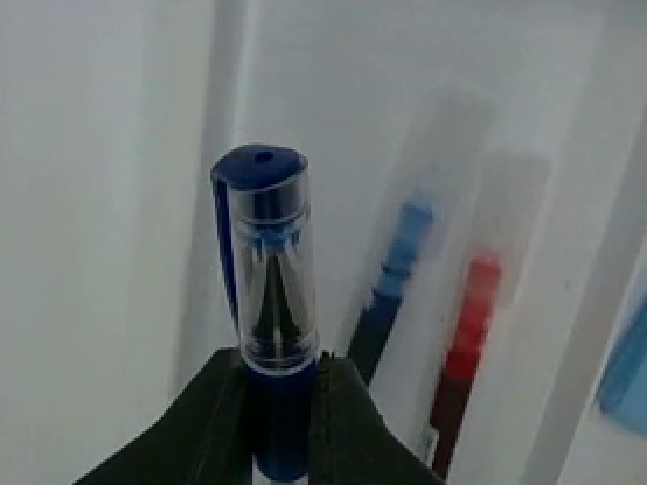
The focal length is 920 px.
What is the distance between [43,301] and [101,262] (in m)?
0.024

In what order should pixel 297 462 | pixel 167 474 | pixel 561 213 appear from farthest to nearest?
1. pixel 561 213
2. pixel 297 462
3. pixel 167 474

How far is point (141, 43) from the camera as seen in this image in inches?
9.21

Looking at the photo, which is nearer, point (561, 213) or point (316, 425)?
point (316, 425)

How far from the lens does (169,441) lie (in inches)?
4.06

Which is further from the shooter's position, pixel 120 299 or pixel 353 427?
pixel 120 299

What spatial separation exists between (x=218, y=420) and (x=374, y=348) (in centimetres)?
14.5

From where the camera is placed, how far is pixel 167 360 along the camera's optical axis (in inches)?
10.72

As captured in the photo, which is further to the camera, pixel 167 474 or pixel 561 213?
pixel 561 213

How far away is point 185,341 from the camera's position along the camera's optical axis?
263 mm

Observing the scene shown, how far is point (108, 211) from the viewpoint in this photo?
0.255 m

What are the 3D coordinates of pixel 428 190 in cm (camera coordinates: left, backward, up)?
(-2.7, -23.7, 1.3)

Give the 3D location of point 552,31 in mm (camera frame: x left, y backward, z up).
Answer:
(-54, -216, 50)

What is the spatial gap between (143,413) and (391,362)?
80 millimetres

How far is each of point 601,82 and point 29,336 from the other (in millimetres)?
179

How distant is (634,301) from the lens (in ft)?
0.788

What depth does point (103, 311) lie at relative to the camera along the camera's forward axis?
269 mm

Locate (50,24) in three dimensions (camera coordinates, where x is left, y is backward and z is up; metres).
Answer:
(0.070, -0.235, 0.056)

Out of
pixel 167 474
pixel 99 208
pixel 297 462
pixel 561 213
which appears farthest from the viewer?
pixel 99 208

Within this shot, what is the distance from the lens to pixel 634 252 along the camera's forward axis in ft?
0.769

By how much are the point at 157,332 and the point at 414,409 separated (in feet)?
0.258

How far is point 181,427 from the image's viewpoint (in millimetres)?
108

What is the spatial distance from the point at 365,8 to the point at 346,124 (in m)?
0.029
